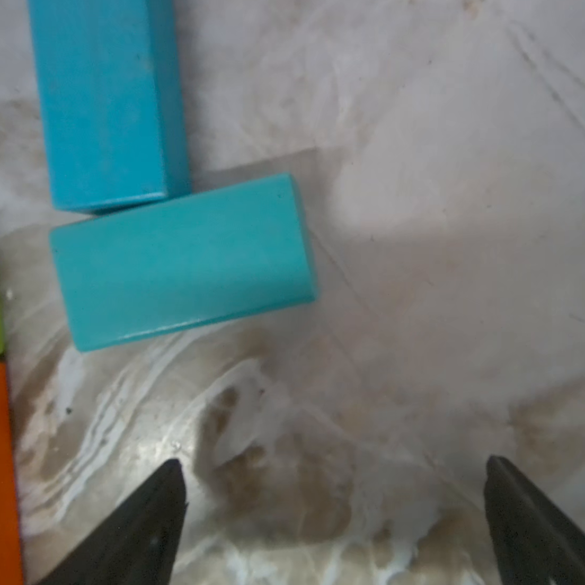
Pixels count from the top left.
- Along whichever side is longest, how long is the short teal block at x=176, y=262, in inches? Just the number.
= 2.4
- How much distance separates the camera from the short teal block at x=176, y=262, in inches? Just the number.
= 3.3
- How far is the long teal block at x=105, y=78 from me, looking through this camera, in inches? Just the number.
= 3.3
